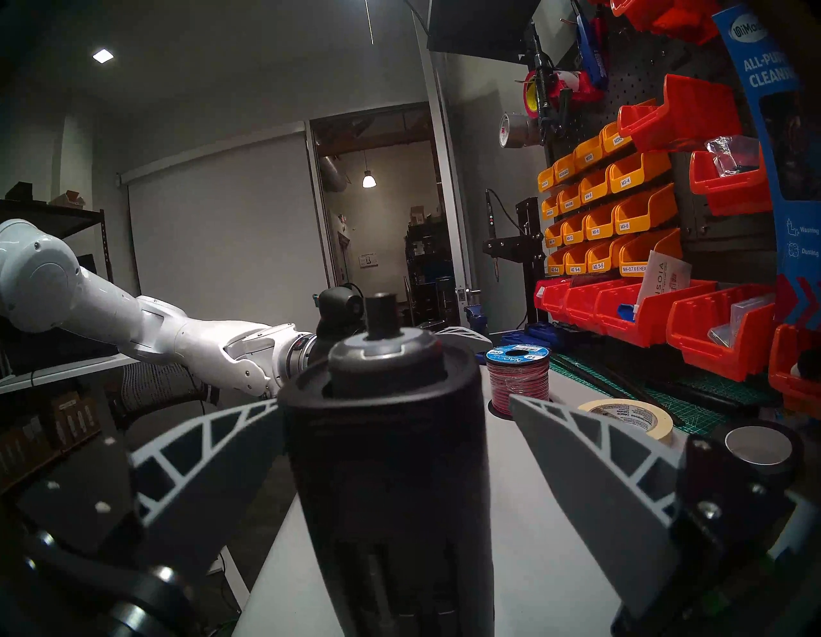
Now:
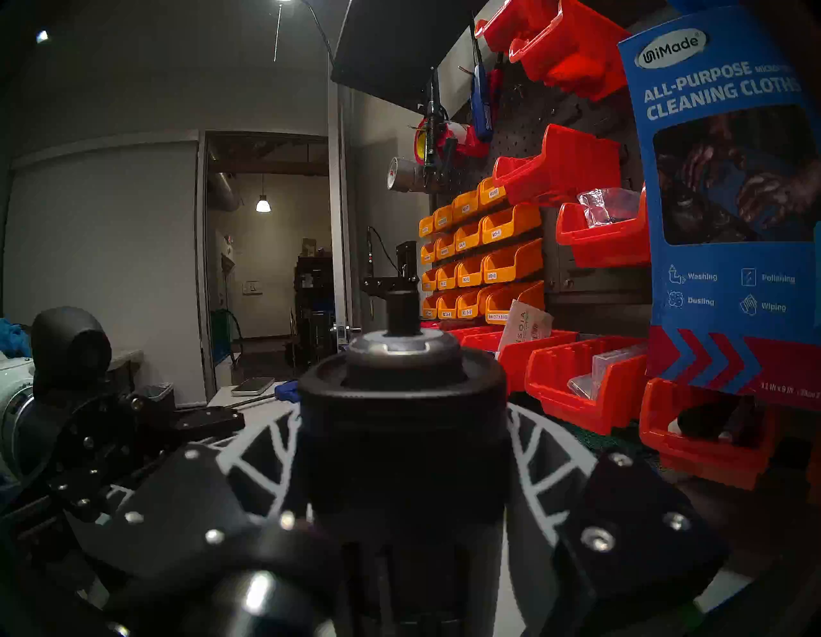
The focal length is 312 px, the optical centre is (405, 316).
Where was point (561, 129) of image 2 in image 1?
[677, 77]
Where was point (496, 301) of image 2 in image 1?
[630, 253]
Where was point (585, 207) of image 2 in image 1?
[714, 155]
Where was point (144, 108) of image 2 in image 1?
[247, 108]
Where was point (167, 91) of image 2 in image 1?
[265, 88]
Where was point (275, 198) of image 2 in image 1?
[379, 171]
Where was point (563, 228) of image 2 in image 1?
[696, 177]
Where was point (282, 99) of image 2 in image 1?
[375, 74]
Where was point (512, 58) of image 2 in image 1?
[615, 11]
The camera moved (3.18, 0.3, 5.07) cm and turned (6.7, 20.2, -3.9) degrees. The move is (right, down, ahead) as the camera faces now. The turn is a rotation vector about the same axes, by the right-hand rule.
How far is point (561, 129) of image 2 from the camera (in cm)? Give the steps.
Match in image 1: (677, 77)
Lens distortion: too large to triangulate
Depth ≈ 34.2 cm
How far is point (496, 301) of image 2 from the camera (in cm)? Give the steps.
Match in image 1: (630, 253)
Lens distortion: too large to triangulate
Depth ≈ 59.9 cm
